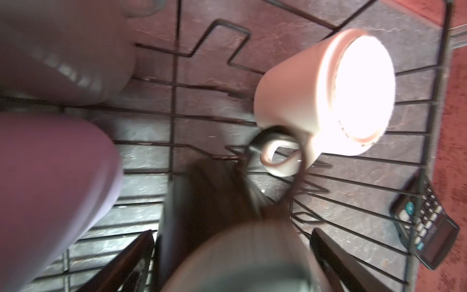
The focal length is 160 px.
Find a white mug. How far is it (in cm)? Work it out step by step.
Pixel: (326, 93)
Endpoints: (307, 49), (339, 154)
Apparent span = √((339 - 307)² + (154 - 49)²) = 110 px
True span ≈ 7.2 cm
Depth = focal length × true span / apparent span = 160 × 7.2 / 110 = 10.5 cm
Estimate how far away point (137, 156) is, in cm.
16.1
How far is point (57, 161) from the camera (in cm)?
7.4
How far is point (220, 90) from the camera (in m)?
0.184
